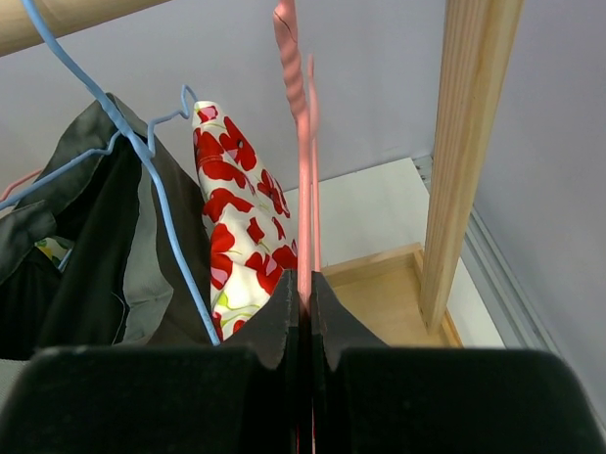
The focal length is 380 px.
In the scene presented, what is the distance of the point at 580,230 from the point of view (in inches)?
17.53

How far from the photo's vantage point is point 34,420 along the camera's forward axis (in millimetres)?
30

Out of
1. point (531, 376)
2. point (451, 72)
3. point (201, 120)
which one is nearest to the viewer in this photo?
point (531, 376)

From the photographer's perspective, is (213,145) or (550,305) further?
(550,305)

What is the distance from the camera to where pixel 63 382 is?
1.27 inches

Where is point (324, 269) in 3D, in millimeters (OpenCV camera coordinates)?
(36, 71, 641)

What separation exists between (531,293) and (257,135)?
1.742 ft

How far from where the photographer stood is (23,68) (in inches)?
21.18

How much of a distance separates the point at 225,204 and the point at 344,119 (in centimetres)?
44.2

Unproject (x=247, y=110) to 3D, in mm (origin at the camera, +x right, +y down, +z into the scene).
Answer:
(-95, -199, 654)

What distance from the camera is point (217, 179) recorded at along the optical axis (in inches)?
13.67

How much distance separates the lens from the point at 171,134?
26.35 inches

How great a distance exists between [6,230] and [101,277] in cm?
7.8

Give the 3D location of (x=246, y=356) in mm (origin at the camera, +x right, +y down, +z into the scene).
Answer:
(-5, 12, 37)

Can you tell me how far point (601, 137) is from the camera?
0.376 meters

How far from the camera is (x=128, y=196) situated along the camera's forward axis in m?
0.342

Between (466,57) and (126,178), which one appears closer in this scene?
(466,57)

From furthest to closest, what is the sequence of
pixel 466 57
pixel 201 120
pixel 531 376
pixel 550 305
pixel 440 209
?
pixel 550 305, pixel 201 120, pixel 440 209, pixel 466 57, pixel 531 376

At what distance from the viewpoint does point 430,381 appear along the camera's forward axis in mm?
32

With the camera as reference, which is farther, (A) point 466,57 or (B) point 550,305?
(B) point 550,305

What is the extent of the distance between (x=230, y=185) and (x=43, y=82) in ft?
1.353

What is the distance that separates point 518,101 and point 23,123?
2.409 ft

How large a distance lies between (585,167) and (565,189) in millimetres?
50
